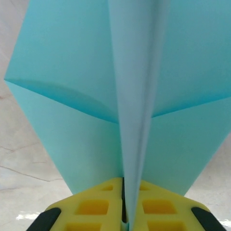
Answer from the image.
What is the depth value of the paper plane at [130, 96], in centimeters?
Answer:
Approx. 7.8 centimeters.
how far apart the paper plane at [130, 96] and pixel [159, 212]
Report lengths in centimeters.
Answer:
Approx. 4.6 centimeters.
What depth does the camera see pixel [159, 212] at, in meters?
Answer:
Approx. 0.069 meters.
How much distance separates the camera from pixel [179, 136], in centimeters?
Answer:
Approx. 7.9 centimeters.
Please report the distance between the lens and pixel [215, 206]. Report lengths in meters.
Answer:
Approx. 0.098 meters.
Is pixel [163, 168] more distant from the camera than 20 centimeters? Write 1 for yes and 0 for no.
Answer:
0
